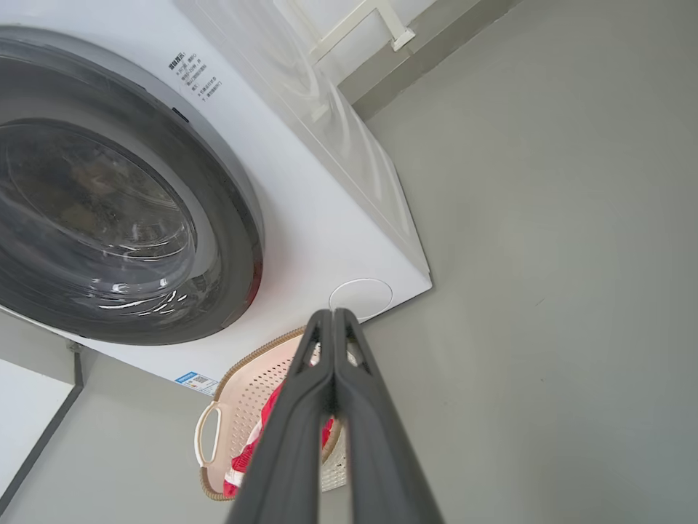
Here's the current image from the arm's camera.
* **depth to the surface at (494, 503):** 40.7 centimetres
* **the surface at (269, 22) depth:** 60.0 centimetres
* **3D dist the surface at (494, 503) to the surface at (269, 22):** 76.4 centimetres
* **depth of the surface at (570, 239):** 55.0 centimetres
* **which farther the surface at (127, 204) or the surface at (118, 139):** the surface at (127, 204)
